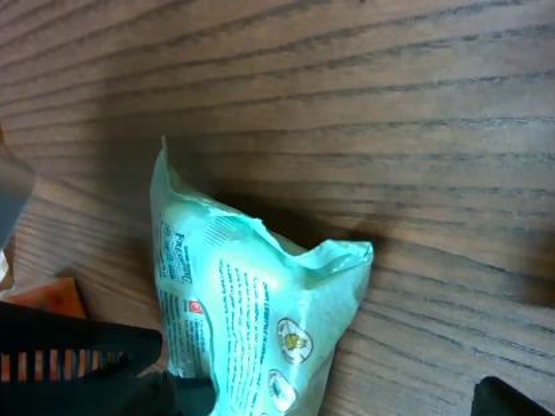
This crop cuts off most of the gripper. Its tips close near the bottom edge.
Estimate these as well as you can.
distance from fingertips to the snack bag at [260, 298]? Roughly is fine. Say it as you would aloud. thirty-nine millimetres
